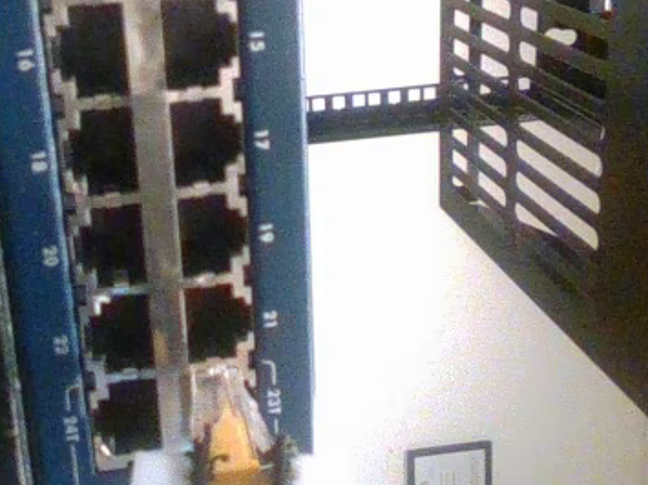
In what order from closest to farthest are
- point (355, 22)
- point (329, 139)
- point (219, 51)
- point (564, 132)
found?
point (219, 51) → point (564, 132) → point (329, 139) → point (355, 22)

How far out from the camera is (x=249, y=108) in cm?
15.3

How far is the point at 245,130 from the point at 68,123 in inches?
0.96

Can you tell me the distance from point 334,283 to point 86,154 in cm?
251.0

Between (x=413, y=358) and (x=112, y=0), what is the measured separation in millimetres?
2659

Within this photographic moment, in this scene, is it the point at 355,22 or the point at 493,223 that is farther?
the point at 355,22

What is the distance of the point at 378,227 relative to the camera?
264.0 cm

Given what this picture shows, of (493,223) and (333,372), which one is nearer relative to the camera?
(493,223)

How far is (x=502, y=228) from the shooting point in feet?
1.688

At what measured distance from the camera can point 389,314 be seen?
2.719m

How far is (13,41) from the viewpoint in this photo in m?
0.141

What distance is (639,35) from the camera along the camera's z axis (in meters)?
0.371

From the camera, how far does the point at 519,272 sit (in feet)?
1.643

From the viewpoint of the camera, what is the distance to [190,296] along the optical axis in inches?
6.39

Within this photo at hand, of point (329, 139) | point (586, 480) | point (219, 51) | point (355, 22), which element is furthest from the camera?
point (586, 480)

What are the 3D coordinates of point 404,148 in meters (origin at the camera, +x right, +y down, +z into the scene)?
(0.186, -0.218, 2.595)

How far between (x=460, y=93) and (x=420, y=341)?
2237 millimetres

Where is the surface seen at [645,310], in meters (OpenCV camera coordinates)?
(0.109, 0.023, 0.389)

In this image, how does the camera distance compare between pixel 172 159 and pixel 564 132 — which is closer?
pixel 172 159

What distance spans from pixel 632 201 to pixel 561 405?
8.562ft

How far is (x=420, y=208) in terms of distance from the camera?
2652mm

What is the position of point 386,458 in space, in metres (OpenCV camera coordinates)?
(0.156, 0.547, 2.836)
